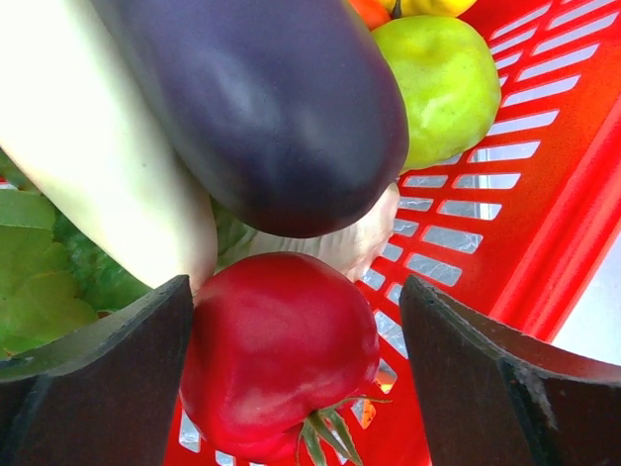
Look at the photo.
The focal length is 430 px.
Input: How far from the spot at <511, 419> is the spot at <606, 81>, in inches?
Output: 5.9 in
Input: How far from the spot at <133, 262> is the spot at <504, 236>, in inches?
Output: 5.4 in
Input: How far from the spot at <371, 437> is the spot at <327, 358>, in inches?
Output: 2.0 in
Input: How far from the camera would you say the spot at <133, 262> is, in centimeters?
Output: 15.3 cm
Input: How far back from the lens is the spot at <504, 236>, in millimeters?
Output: 163 mm
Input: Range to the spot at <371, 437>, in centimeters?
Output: 16.4 cm
